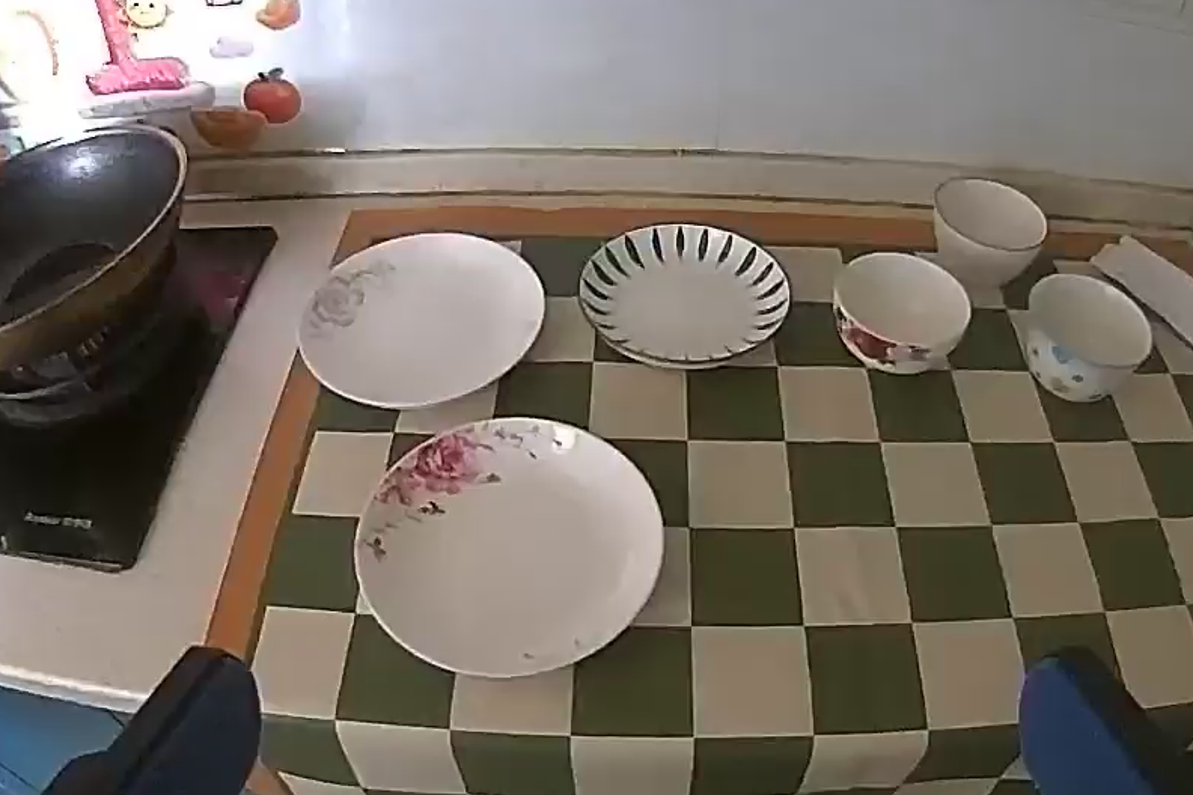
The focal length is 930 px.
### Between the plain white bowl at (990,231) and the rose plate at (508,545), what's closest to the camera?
the rose plate

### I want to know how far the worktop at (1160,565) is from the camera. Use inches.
25 in

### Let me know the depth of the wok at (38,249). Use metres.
0.75 m

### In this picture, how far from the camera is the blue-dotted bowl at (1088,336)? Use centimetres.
75 cm

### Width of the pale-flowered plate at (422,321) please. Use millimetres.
216 mm

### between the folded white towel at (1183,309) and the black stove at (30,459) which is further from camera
the folded white towel

